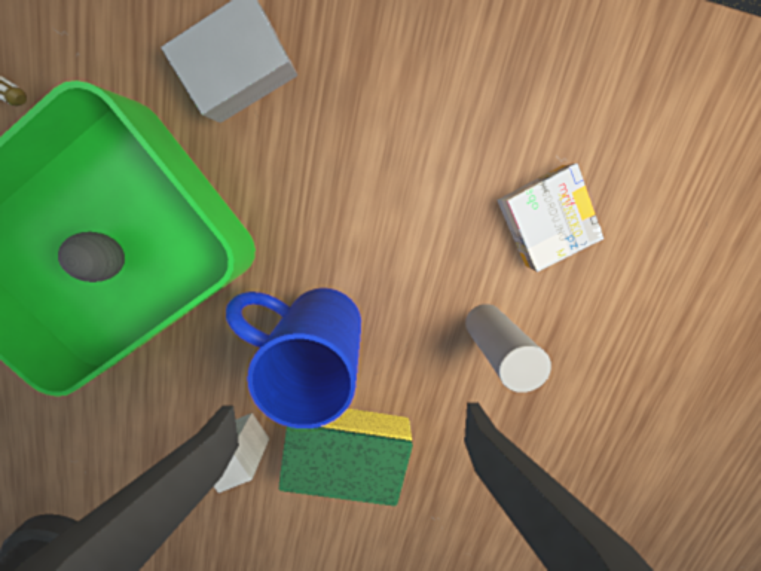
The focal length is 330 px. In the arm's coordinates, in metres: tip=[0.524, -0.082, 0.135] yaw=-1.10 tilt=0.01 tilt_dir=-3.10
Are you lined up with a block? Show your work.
Block: at (245, 454)
Where the gripper would land: (363, 300)
Error right in the image ≈ -0.107 m
Error up in the image ≈ -0.131 m
Image right, in the arm's axes = (cos(yaw), sin(yaw)) = (cos(-1.10), sin(-1.10)) = (0.454, -0.891)
Image up, in the arm's axes = (-sin(yaw), cos(yaw)) = (0.891, 0.454)
Move = error right · image right + error up · image up = -0.107 · (0.454, -0.891) + (-0.131) · (0.891, 0.454) = (-0.165, 0.036) m
Goal = tip + move = (0.524, -0.082) + (-0.165, 0.036) = (0.359, -0.046) m
Length of the move = √((-0.165)² + 0.036²) = 0.169 m
Lined up (within 0.02 m)? 0.169 ≥ 0.02, so no
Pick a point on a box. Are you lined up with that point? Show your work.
Box: at (552, 217)
Where the gripper would land: (363, 300)
Error right in the image ≈ 0.149 m
Error up in the image ≈ 0.073 m
Image right, in the arm's axes = (cos(yaw), sin(yaw)) = (cos(-1.10), sin(-1.10)) = (0.454, -0.891)
Image up, in the arm's axes = (-sin(yaw), cos(yaw)) = (0.891, 0.454)
Move = error right · image right + error up · image up = 0.149 · (0.454, -0.891) + 0.073 · (0.891, 0.454) = (0.133, -0.100) m
Goal = tip + move = (0.524, -0.082) + (0.133, -0.100) = (0.657, -0.182) m
Length of the move = √(0.133² + (-0.100)²) = 0.166 m
Lined up (within 0.02 m)? 0.166 ≥ 0.02, so no
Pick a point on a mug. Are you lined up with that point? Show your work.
Mug: at (302, 366)
Where the gripper would land: (363, 300)
Error right in the image ≈ -0.052 m
Error up in the image ≈ -0.047 m
Image right, in the arm's axes = (cos(yaw), sin(yaw)) = (cos(-1.10), sin(-1.10)) = (0.454, -0.891)
Image up, in the arm's axes = (-sin(yaw), cos(yaw)) = (0.891, 0.454)
Move = error right · image right + error up · image up = -0.052 · (0.454, -0.891) + (-0.047) · (0.891, 0.454) = (-0.065, 0.025) m
Goal = tip + move = (0.524, -0.082) + (-0.065, 0.025) = (0.459, -0.057) m
Length of the move = √((-0.065)² + 0.025²) = 0.070 m
Lined up (within 0.02 m)? 0.070 ≥ 0.02, so no
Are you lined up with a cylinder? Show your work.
Cylinder: at (507, 348)
Where the gripper would land: (363, 300)
Error right in the image ≈ 0.100 m
Error up in the image ≈ -0.009 m
Image right, in the arm's axes = (cos(yaw), sin(yaw)) = (cos(-1.10), sin(-1.10)) = (0.454, -0.891)
Image up, in the arm's axes = (-sin(yaw), cos(yaw)) = (0.891, 0.454)
Move = error right · image right + error up · image up = 0.100 · (0.454, -0.891) + (-0.009) · (0.891, 0.454) = (0.037, -0.093) m
Goal = tip + move = (0.524, -0.082) + (0.037, -0.093) = (0.561, -0.175) m
Length of the move = √(0.037² + (-0.093)²) = 0.100 m
Lined up (within 0.02 m)? 0.100 ≥ 0.02, so no
